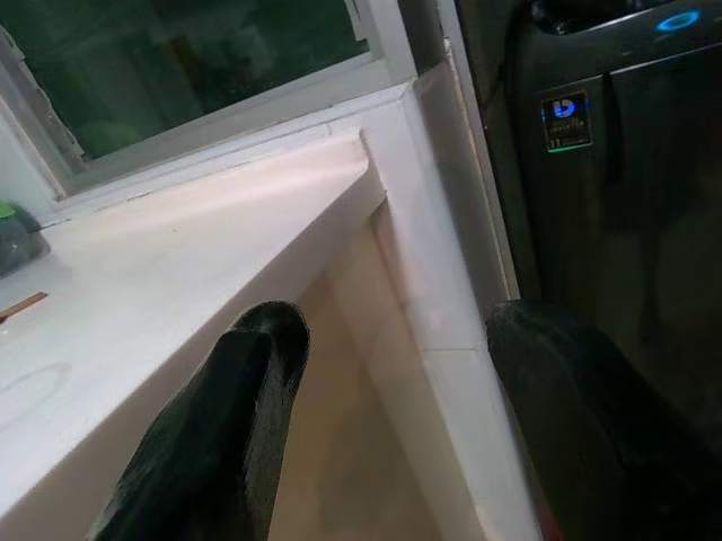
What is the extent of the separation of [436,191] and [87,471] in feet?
1.047

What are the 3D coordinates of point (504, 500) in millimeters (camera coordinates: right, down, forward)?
(185, 301, 597)

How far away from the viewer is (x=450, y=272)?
44.3cm

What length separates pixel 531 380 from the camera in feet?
0.264

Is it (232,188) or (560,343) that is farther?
(232,188)

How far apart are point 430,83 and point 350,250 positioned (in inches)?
6.40

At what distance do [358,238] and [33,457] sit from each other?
272 mm

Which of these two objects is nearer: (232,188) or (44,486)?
(44,486)

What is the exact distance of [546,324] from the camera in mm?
80

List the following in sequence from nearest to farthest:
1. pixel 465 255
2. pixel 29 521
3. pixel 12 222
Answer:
pixel 29 521 < pixel 465 255 < pixel 12 222

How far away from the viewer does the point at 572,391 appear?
67 millimetres

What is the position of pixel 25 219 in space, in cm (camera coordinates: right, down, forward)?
(-55.9, -8.7, 75.1)

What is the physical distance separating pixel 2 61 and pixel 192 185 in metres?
0.470

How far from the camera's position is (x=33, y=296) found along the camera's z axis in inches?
17.43

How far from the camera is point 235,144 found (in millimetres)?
478

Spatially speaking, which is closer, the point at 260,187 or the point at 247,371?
the point at 247,371

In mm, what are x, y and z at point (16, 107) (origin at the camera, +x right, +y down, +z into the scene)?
(-537, -254, 702)

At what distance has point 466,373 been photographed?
51.0cm

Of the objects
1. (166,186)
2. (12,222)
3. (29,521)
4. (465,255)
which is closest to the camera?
(29,521)

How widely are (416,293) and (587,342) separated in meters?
0.399

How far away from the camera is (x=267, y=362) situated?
0.075m

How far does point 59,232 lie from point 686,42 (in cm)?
84.0

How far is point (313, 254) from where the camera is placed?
304mm
